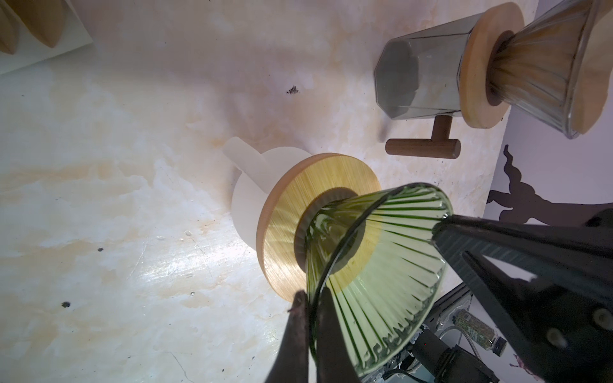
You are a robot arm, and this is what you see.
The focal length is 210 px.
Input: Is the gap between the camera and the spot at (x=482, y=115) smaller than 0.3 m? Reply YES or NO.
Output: YES
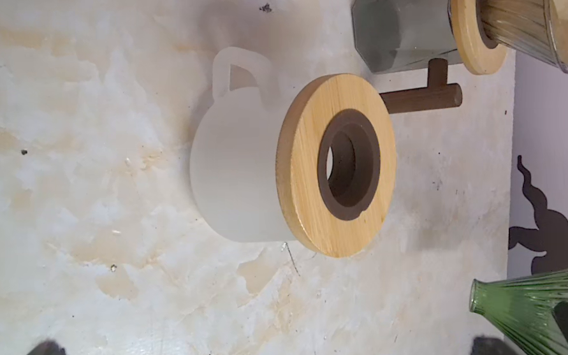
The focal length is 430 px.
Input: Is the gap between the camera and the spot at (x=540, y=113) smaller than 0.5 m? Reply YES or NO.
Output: NO
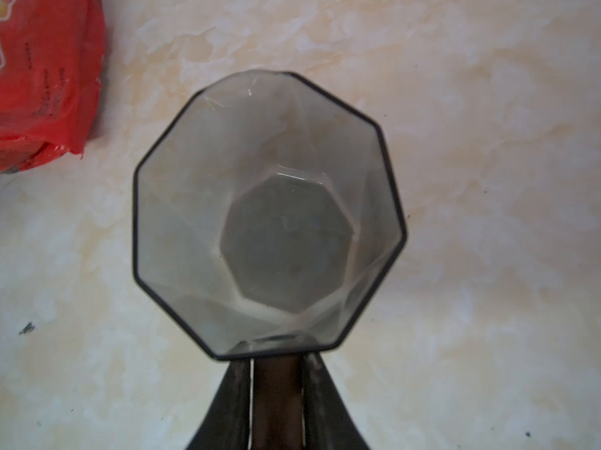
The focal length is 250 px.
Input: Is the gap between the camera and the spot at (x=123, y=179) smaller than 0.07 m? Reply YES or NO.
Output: NO
